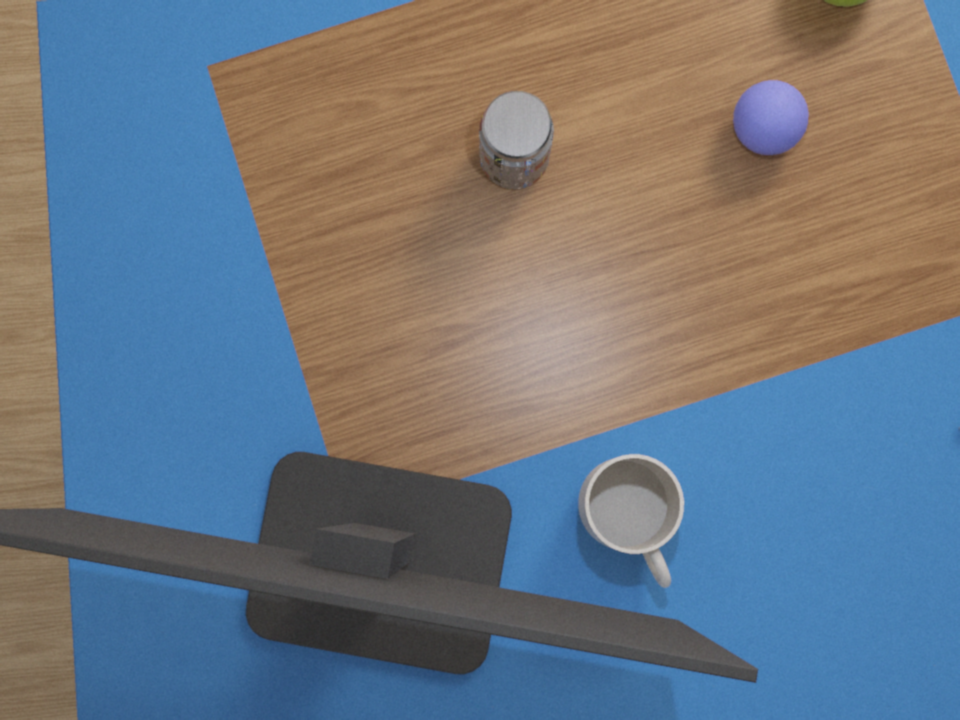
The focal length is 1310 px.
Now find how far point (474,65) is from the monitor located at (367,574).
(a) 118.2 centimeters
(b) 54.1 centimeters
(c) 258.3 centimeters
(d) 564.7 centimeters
b
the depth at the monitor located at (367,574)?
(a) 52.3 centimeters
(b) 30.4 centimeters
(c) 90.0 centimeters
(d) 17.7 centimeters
c
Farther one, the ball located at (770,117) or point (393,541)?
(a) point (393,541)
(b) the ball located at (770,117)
b
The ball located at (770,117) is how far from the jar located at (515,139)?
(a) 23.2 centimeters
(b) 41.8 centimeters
a
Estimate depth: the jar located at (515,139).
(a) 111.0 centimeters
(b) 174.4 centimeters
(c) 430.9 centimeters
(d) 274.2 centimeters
a
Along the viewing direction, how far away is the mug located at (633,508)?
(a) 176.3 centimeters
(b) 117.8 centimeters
b
